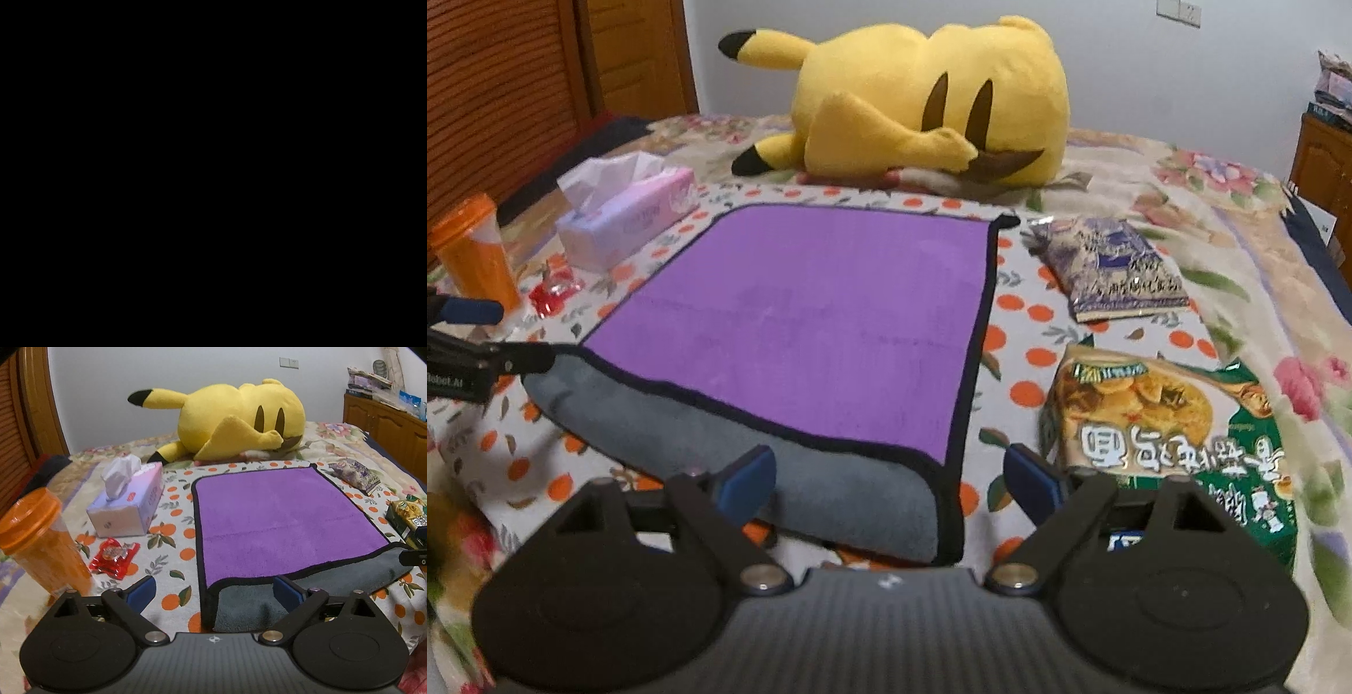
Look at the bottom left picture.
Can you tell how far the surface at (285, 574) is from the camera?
20.5 cm
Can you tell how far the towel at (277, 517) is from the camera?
28.8 cm
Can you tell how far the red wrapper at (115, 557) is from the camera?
23.4 cm
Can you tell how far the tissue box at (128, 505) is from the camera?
25.0 cm
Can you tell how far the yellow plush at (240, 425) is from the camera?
40.2 cm
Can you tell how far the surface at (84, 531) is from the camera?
29.6 cm
